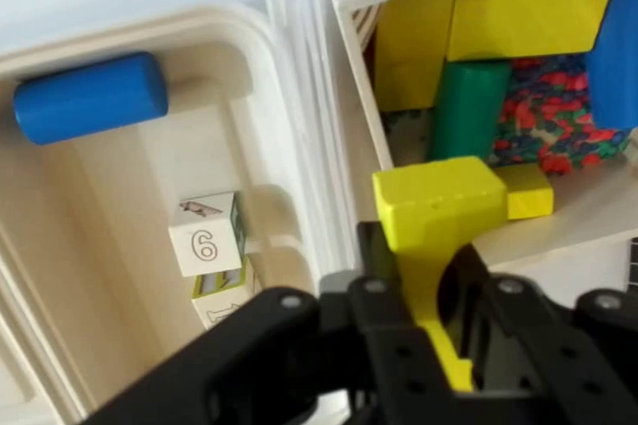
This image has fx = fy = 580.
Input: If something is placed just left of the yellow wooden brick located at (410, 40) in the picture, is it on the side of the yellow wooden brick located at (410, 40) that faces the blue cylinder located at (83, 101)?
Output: yes
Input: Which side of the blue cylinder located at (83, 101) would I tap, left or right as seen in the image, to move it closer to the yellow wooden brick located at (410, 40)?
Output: left
